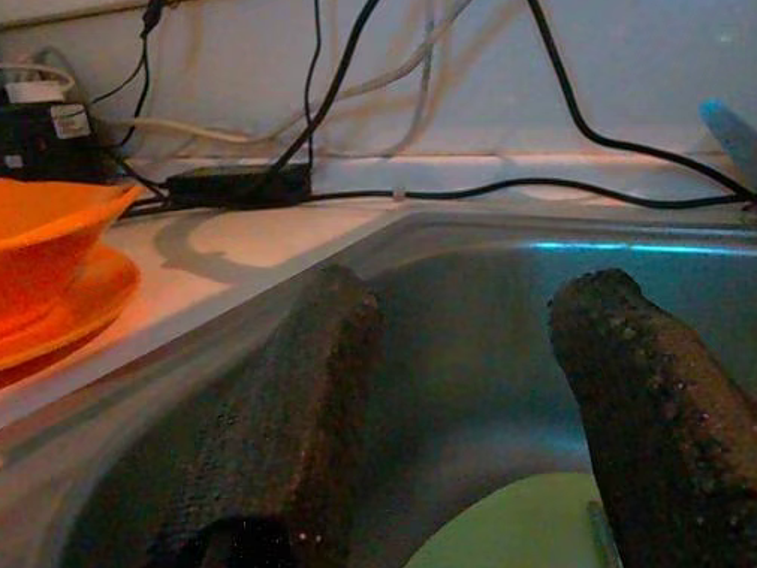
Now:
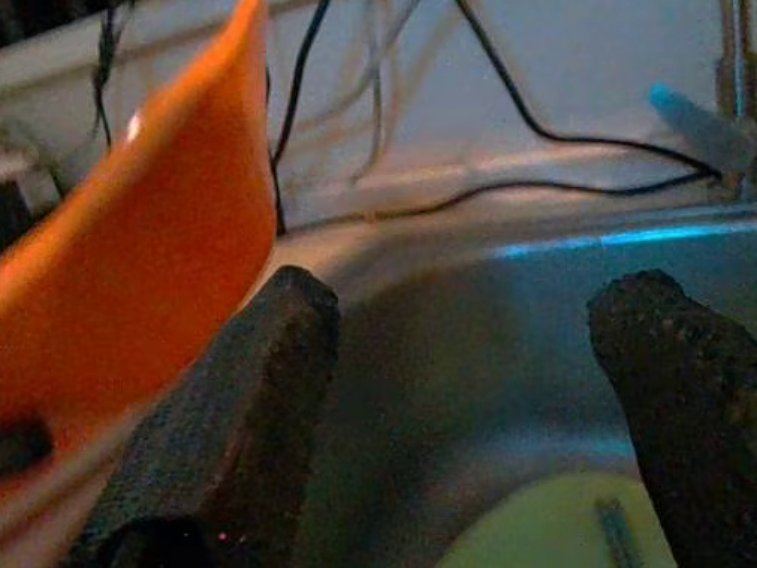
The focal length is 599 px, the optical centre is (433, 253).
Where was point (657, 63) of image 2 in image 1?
[710, 81]
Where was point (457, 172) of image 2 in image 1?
[491, 161]
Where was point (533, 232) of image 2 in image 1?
[563, 230]
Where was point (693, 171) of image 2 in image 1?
[730, 192]
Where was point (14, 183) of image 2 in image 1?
[48, 114]
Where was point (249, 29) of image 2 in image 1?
moved
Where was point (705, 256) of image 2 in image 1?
[733, 277]
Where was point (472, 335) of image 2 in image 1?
[488, 323]
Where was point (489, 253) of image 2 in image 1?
[518, 245]
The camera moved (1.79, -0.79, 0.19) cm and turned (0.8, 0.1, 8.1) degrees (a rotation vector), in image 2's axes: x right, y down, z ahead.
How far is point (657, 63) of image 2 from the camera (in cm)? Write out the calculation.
Same point in image 1: (710, 81)
Lens distortion: small
With the camera's turn undone = (710, 81) rotated by (-0.8, -0.1, -8.1) degrees = (681, 53)
Shift in x = 681 - 657 = 24 px
Pixels from centre = 681 - 433 = 248 px
Depth = (focal length * move right - pixels from centre * move ahead) / shift = (599 * 1.79 - 248 * 0.19) / 24 = (1072.21 - 47.12) / 24 = 1025.09 / 24 = 42.7 cm
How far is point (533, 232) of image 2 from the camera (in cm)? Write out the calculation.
Same point in image 1: (563, 230)
Lens distortion: small
With the camera's turn undone = (563, 230) rotated by (-0.8, -0.1, -8.1) degrees = (558, 220)
Shift in x = 558 - 533 = 25 px
Pixels from centre = 558 - 433 = 125 px
Depth = (focal length * move right - pixels from centre * move ahead) / shift = (599 * 1.79 - 125 * 0.19) / 25 = (1072.21 - 23.75) / 25 = 1048.46 / 25 = 41.9 cm
